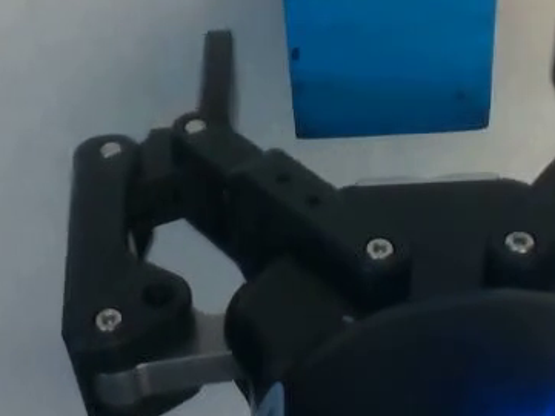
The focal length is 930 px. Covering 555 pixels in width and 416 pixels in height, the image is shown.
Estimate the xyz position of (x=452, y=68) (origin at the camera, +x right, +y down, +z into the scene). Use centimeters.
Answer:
(4.2, -3.4, 22.5)

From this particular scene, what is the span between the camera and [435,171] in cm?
36.8

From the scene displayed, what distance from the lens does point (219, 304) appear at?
41.6cm

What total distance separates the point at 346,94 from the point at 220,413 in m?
0.266

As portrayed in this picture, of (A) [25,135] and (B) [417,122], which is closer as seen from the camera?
(B) [417,122]

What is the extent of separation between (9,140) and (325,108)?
0.182m

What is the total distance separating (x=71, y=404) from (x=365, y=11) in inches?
12.14

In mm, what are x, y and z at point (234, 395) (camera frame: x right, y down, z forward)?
(-21, 90, 451)

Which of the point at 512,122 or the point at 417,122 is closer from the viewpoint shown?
the point at 417,122

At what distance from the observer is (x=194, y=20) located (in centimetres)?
33.5

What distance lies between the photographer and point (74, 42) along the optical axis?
0.343 metres

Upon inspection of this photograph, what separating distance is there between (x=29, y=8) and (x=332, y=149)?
0.125 m

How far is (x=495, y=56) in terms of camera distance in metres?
0.336

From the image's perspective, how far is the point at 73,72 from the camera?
1.152ft

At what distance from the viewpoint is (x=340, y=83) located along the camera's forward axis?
22.9 centimetres

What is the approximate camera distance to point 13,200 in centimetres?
38.9

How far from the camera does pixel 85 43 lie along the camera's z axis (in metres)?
0.343

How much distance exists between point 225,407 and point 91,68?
7.44 inches

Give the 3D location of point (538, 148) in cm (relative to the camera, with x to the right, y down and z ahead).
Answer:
(10.0, -2.3, 35.7)

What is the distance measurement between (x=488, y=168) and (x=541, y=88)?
0.039 meters

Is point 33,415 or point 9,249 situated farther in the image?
point 33,415

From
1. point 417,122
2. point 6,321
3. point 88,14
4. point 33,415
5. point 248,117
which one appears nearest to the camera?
point 417,122

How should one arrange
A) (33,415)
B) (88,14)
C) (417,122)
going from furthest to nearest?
(33,415) → (88,14) → (417,122)
